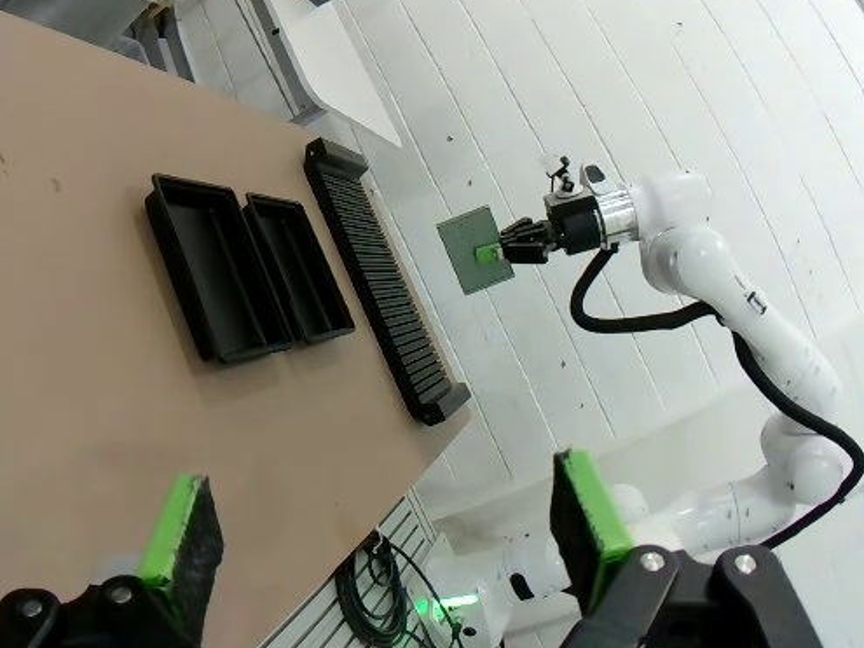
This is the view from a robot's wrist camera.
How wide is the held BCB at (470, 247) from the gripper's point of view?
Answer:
7.2 cm
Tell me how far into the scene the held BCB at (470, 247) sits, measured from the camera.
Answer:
87.7 cm
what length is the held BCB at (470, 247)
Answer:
11.0 cm
